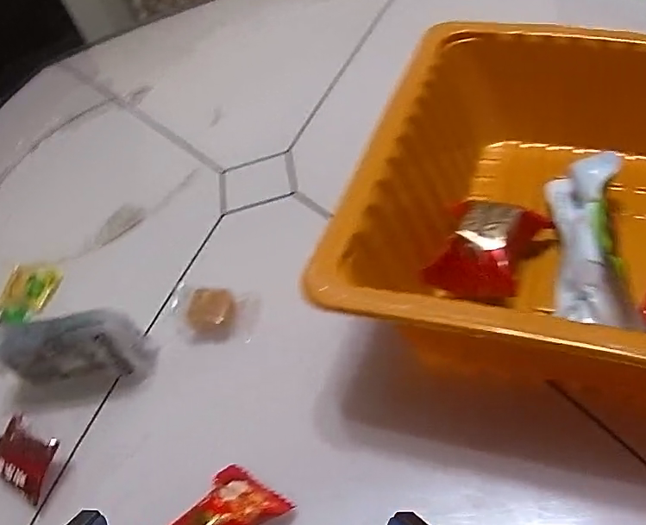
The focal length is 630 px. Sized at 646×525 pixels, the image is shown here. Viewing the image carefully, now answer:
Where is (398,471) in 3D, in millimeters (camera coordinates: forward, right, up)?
(243, 31, -81)

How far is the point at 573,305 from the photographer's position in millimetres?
260

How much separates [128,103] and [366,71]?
0.686ft

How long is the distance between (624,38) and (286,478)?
0.910 feet

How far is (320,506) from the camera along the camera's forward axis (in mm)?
240

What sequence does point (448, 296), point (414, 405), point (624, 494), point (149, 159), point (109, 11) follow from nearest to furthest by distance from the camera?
point (624, 494) → point (414, 405) → point (448, 296) → point (149, 159) → point (109, 11)

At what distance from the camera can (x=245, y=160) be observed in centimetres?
41.7

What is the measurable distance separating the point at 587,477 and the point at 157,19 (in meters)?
0.630

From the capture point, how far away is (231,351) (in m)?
0.308

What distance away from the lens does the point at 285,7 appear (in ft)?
1.930

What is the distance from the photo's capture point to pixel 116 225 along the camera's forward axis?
40.7cm

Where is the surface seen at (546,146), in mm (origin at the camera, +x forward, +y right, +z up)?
(352, 128, 69)

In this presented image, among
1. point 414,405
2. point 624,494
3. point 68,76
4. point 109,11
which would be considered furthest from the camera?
point 109,11

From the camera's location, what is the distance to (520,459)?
0.767 feet

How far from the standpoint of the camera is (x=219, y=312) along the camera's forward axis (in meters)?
0.309

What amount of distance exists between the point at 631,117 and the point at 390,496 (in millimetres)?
239

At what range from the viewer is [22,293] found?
1.210ft

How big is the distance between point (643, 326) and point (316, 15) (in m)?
0.430

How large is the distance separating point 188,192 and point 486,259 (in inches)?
8.46

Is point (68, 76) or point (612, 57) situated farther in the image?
point (68, 76)

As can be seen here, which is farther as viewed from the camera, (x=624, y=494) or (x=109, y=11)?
(x=109, y=11)

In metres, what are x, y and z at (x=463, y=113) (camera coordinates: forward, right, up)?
(0.344, 0.078, 0.083)

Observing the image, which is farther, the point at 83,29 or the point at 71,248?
the point at 83,29
